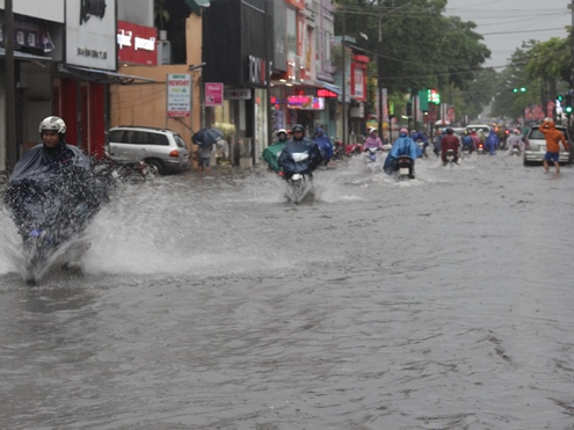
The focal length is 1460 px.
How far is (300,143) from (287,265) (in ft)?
44.0

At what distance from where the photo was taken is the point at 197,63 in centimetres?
5972

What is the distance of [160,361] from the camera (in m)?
9.08

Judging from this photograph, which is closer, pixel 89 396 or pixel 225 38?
pixel 89 396

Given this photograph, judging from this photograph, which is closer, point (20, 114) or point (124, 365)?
point (124, 365)

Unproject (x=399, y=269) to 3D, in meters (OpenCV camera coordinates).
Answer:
(1.13, 0.55, 14.72)

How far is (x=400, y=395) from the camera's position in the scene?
306 inches

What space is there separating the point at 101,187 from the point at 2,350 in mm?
4889

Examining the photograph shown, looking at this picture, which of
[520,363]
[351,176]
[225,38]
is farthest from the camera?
[225,38]

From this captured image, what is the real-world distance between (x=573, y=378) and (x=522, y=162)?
5606 cm

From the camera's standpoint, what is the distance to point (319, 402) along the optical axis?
7643 millimetres

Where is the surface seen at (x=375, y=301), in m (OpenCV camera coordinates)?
(0.72, 0.71, 11.98)

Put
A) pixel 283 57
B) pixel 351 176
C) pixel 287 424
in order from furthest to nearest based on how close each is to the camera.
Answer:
pixel 283 57
pixel 351 176
pixel 287 424

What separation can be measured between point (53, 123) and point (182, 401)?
6.72 meters

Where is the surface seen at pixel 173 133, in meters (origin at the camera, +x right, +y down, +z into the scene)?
(-3.51, -2.51, 45.33)

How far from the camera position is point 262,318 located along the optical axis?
11033mm

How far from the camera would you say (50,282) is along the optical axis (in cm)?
1366

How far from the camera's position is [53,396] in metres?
7.88

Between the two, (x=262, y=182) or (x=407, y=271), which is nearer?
(x=407, y=271)

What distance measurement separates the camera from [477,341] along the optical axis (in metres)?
9.72

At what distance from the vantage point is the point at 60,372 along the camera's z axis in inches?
341

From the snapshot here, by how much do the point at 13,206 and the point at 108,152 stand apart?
30101mm

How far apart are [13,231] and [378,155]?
3921cm
